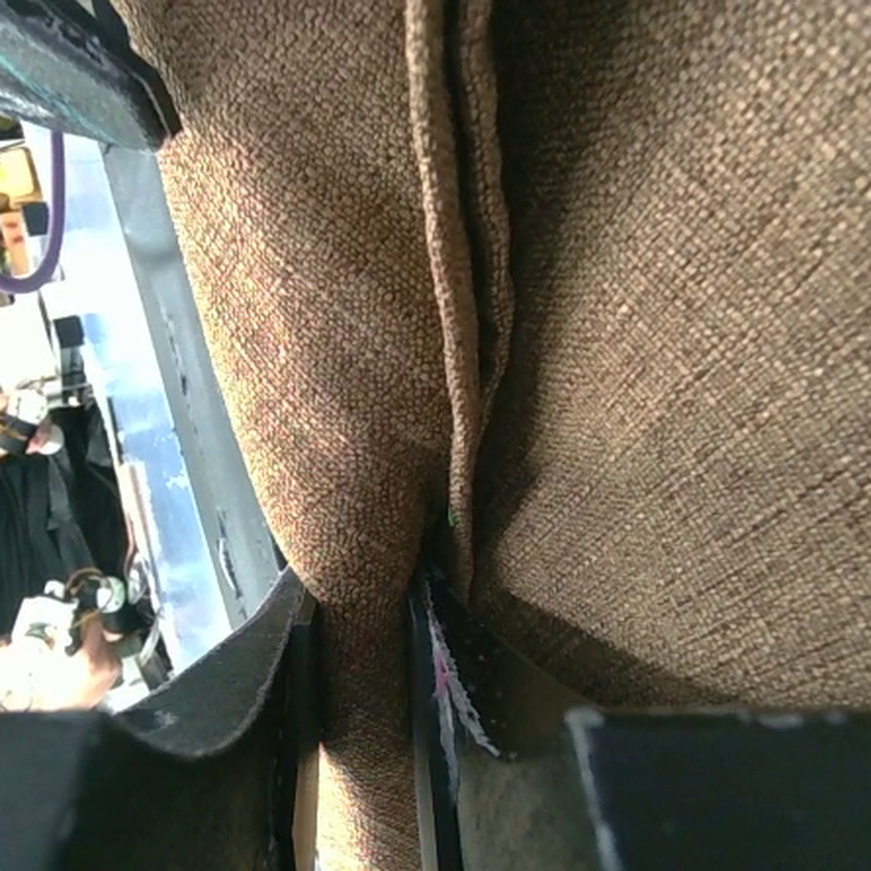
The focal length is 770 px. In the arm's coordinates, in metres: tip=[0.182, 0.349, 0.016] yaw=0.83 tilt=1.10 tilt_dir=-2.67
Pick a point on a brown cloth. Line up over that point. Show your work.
Brown cloth: pixel (609, 294)
Spot straight below the gripper: (416, 561)
Error right in the image ~ 0.043 m
Error up in the image ~ 0.068 m
Image right, in the arm's axes = (cos(yaw), sin(yaw)) = (cos(0.83), sin(0.83)) = (0.675, 0.738)
Image up, in the arm's axes = (-sin(yaw), cos(yaw)) = (-0.738, 0.675)
Move = error right * image right + error up * image up = 0.043 * (0.675, 0.738) + 0.068 * (-0.738, 0.675) = (-0.021, 0.078) m
New position = tip + move = (0.182, 0.349) + (-0.021, 0.078) = (0.161, 0.427) m
Distance to move = sqrt((-0.021)**2 + 0.078**2) = 0.081 m
Lined up before the move (within 0.02 m)? 0.081 >= 0.02, so no
